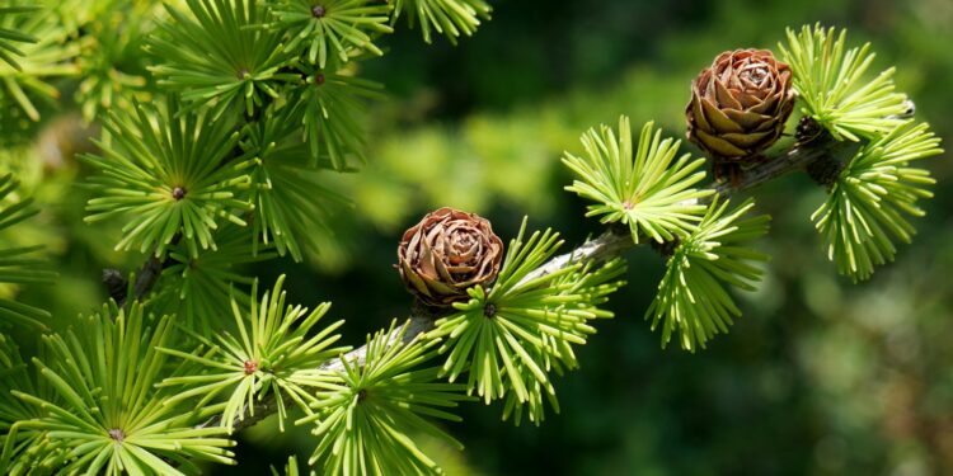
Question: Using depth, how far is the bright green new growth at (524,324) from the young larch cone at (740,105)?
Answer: 6.8cm.

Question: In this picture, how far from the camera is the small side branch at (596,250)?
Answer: 32.2cm.

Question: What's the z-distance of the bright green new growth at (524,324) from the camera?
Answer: 31.4cm.

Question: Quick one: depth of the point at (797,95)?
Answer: 32.8cm.

